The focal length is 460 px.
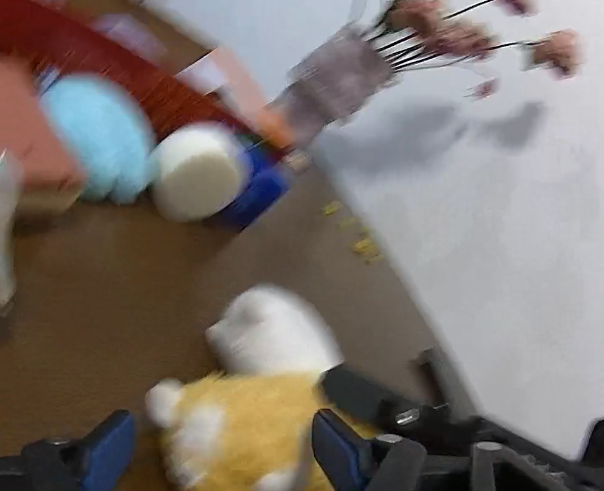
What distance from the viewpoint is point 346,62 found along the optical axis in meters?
0.72

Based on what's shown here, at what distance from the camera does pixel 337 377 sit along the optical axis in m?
0.17

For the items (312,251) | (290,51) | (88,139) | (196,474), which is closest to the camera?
(196,474)

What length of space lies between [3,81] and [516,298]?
29.58 inches

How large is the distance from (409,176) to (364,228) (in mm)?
155

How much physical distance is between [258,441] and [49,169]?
14.4 cm

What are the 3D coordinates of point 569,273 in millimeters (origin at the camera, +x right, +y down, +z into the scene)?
(450, 29, 669)

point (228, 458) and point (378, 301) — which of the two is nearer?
point (228, 458)

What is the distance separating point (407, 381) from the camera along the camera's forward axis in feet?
1.55

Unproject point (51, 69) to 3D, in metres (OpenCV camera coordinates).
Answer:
(-0.153, -0.119, 0.246)

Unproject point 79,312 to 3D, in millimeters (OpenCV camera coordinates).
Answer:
(-96, 28, 180)

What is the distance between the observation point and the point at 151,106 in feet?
0.99

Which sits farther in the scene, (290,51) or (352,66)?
(290,51)

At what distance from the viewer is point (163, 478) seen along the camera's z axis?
0.15 metres

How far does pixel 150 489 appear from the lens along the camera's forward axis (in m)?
0.15

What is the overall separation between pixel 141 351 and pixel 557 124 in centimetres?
82.0

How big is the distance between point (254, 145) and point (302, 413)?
0.26m

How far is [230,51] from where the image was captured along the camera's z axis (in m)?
1.36

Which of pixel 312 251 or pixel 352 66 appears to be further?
pixel 352 66

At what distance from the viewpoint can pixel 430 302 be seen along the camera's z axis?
31.35 inches

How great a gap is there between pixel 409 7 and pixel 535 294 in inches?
18.93

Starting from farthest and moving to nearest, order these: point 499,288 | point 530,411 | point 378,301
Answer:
point 499,288, point 530,411, point 378,301

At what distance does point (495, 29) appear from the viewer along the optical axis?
2.781 ft
